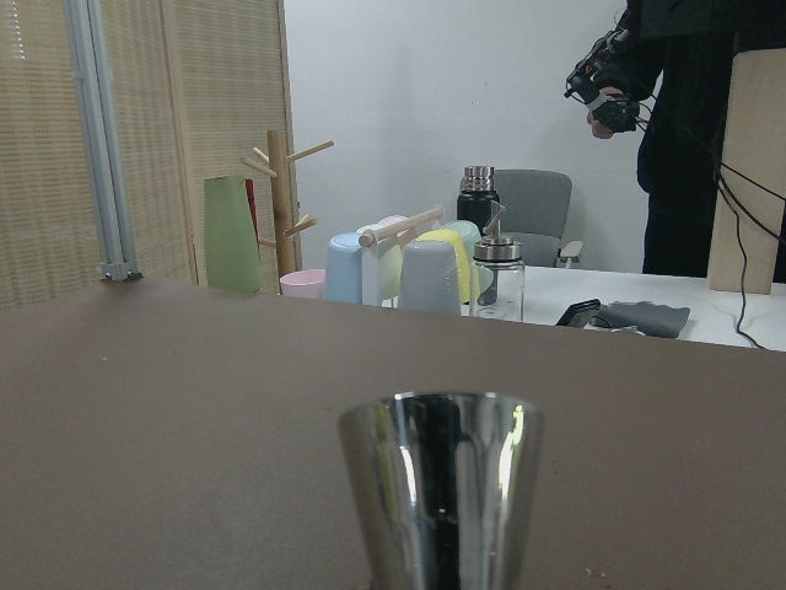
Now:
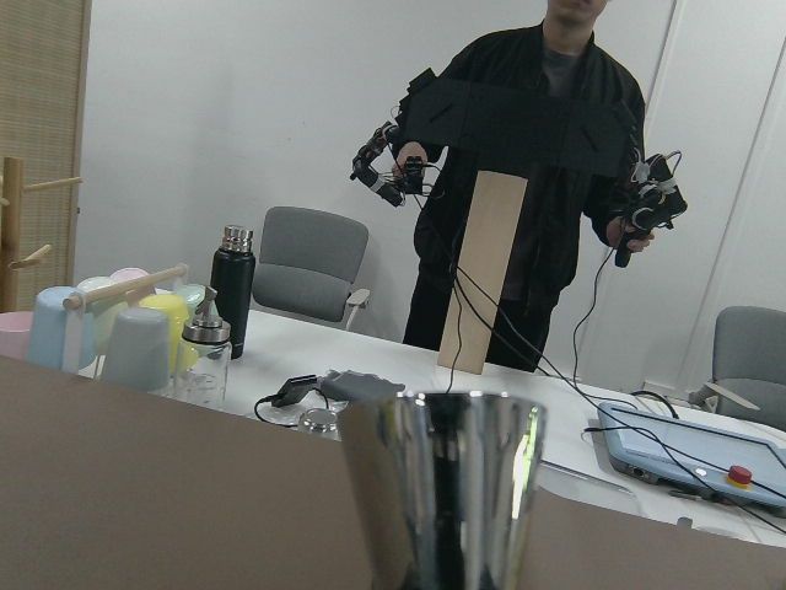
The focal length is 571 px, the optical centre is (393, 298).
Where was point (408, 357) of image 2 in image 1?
[672, 285]
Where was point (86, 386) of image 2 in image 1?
[397, 312]
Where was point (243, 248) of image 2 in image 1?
[486, 187]
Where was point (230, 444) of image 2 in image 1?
[568, 350]
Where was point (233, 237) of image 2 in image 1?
[475, 177]
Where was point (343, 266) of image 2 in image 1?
[548, 221]
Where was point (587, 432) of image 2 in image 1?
out of view
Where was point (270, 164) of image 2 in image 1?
[457, 132]
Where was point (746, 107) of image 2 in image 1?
out of view
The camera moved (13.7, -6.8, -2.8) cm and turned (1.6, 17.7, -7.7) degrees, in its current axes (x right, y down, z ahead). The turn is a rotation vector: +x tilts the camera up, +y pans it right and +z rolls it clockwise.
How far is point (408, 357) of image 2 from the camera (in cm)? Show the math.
Match in image 1: (672, 285)
Lens distortion: small
With the camera's turn undone = (672, 285) rotated by (-1.6, -17.7, 7.7) degrees = (476, 324)
Disparity in x = 476 − 408 = 68 px
Pixels from centre = 476 − 393 = 83 px
Depth = (focal length × move right − pixels from centre × move ahead) ÷ disparity = (571 × 13.7 − 83 × (-2.8)) ÷ 68 = (7822.7 − (-232.4)) ÷ 68 = 8055.1 ÷ 68 = 118.5 cm
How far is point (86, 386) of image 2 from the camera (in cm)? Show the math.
Match in image 1: (397, 312)
Lens distortion: small
With the camera's turn undone = (397, 312) rotated by (-1.6, -17.7, 7.7) degrees = (212, 317)
Disparity in x = 212 − 86 = 126 px
Pixels from centre = 212 − 393 = -181 px
Depth = (focal length × move right − pixels from centre × move ahead) ÷ disparity = (571 × 13.7 − (-181) × (-2.8)) ÷ 126 = (7822.7 − 506.8) ÷ 126 = 7315.9 ÷ 126 = 58.1 cm
